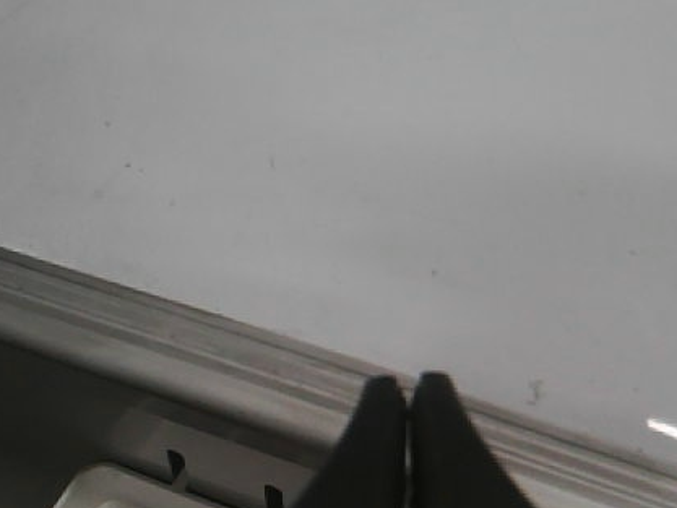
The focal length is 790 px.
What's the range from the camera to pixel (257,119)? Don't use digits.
nineteen centimetres
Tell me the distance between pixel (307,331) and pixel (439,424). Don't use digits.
nine centimetres
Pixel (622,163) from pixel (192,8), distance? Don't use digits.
eleven centimetres
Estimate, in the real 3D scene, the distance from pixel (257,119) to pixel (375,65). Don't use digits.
three centimetres
